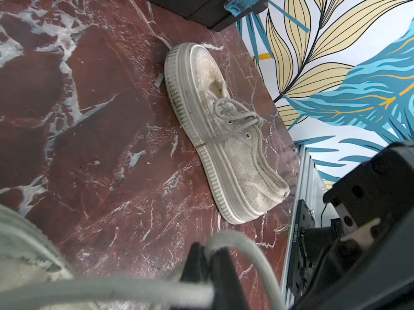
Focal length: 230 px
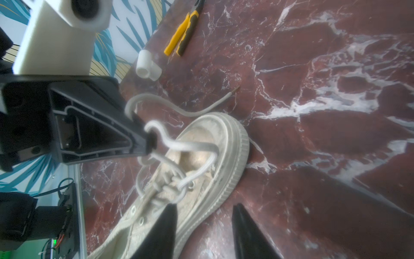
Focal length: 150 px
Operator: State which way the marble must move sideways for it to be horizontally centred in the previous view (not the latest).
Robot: right
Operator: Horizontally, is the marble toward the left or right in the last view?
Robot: right
